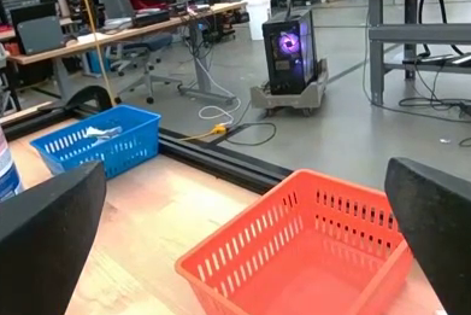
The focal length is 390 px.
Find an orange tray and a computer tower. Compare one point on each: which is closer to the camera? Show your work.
Orange tray: pixel (307, 261), depth ~ 32.0 cm
Computer tower: pixel (289, 30), depth ~ 237.3 cm
Compare the depths: 32.0 < 237.3
Closer to the camera: orange tray
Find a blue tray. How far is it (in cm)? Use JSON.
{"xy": [112, 151], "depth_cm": 50.4}
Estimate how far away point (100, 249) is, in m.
0.380
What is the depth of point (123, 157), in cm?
51.8
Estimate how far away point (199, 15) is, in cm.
263.2
